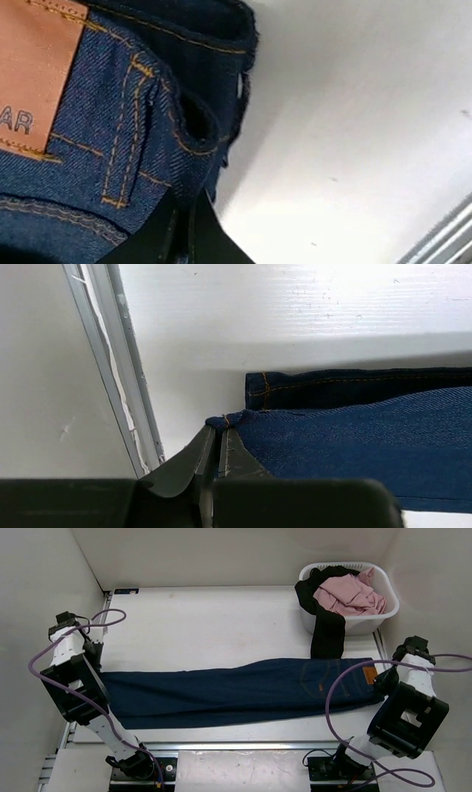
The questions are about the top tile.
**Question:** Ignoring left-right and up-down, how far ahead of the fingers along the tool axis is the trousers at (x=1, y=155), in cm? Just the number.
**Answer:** 2.7

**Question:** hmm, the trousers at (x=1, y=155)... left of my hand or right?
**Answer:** left

